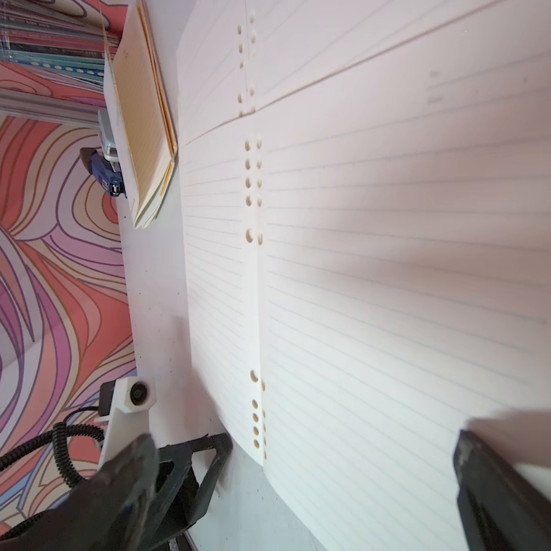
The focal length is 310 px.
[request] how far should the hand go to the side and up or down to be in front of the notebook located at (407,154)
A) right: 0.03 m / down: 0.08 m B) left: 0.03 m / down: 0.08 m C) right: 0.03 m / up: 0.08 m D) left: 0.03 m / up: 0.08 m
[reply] C)
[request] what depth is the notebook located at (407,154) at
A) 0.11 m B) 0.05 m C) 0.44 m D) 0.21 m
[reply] A)
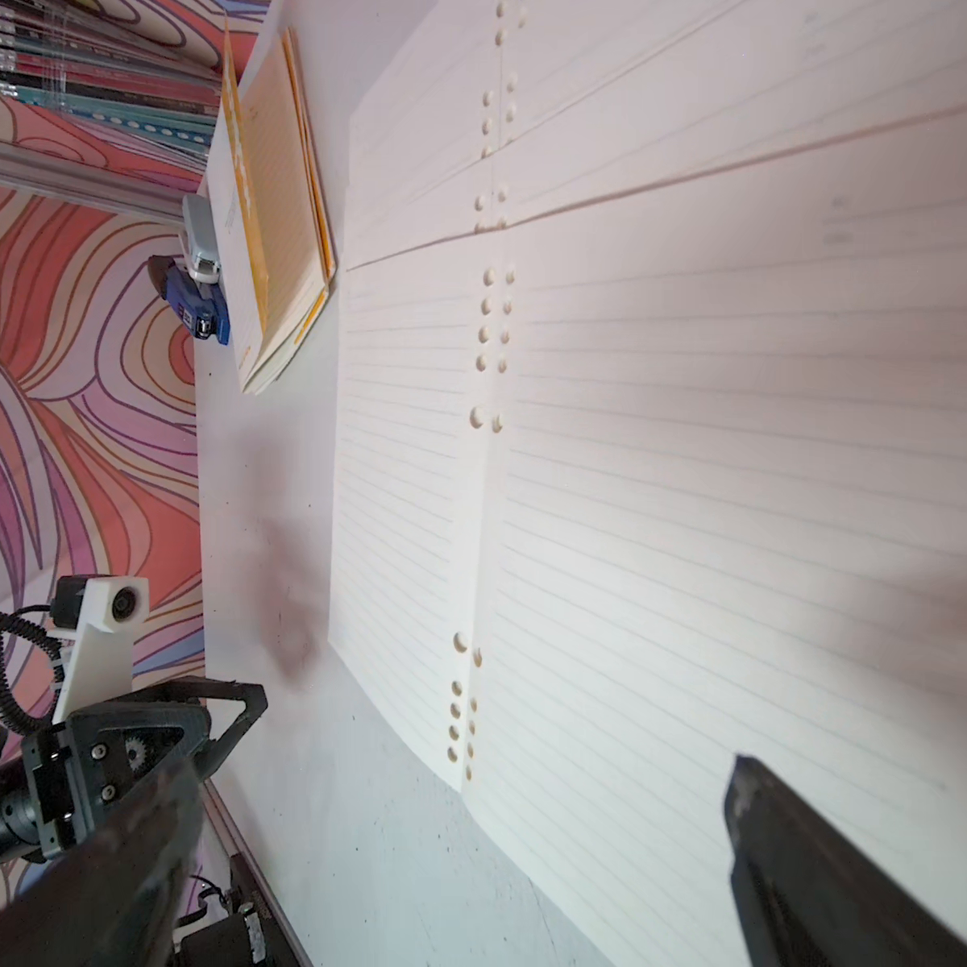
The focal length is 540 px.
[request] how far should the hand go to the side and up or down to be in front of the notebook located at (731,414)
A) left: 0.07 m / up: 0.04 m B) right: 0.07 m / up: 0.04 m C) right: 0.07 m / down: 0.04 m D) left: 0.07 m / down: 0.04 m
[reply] B)
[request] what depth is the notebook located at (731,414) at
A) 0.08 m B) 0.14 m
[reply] B)
